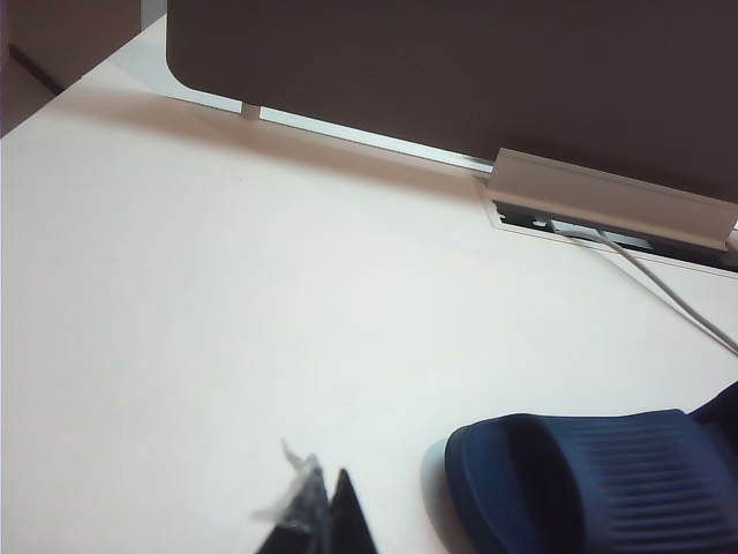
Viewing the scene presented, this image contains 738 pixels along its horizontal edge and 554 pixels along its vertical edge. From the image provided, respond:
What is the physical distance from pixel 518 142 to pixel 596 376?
0.363 m

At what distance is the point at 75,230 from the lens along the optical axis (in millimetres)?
416

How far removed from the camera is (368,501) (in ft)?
0.966

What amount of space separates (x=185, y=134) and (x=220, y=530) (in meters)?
0.464

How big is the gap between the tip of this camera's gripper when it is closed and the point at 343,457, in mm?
228

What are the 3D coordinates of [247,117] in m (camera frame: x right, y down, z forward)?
(-0.167, -0.205, 0.666)

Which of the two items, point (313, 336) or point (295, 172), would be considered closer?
point (313, 336)

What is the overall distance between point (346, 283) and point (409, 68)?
0.311m

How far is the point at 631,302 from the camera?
54.3 centimetres

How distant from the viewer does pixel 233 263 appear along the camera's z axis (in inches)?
17.01

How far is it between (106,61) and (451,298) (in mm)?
587

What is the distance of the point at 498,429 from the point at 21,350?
29.2cm

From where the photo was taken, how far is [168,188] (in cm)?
49.8

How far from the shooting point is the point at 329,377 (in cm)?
35.9

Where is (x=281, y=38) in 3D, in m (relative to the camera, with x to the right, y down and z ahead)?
(-0.110, -0.271, 0.595)

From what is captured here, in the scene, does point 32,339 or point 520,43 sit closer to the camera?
point 32,339

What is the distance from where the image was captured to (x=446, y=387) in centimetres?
38.1

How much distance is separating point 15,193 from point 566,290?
50.8 centimetres

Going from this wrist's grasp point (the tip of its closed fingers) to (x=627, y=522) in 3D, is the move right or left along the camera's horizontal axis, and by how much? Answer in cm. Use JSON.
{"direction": "right", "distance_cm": 13.3}

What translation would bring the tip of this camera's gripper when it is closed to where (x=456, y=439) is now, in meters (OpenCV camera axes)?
(0.054, 0.056, 0.212)

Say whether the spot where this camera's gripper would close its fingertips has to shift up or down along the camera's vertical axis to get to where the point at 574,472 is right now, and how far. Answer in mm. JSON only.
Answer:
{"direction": "down", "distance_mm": 65}

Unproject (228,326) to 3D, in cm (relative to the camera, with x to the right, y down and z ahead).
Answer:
(-10.7, 3.4, 37.5)

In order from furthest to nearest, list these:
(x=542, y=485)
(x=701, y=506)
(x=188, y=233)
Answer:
(x=188, y=233)
(x=542, y=485)
(x=701, y=506)

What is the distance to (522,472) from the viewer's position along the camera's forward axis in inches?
12.18

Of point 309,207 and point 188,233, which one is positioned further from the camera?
point 309,207

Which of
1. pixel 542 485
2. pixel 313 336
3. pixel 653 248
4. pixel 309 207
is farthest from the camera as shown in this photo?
pixel 653 248

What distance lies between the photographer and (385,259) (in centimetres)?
49.7
